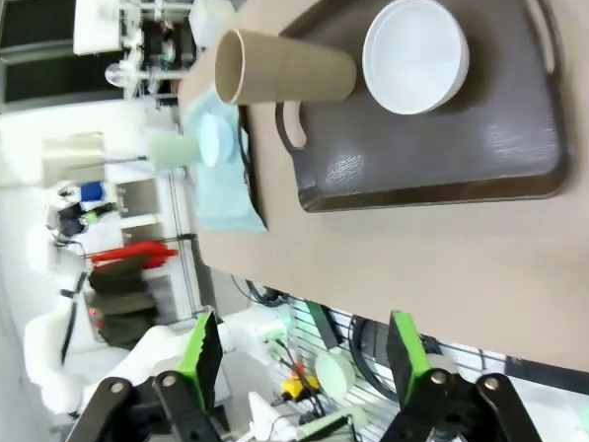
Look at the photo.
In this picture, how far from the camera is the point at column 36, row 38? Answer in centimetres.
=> approximately 321.9 cm
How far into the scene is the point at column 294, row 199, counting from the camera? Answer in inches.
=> approximately 23.9 in
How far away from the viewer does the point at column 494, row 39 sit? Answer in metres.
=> approximately 0.265 m
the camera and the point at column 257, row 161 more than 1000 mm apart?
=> no
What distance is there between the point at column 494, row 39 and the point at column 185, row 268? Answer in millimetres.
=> approximately 4447 mm
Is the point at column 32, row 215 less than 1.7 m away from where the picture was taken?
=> no
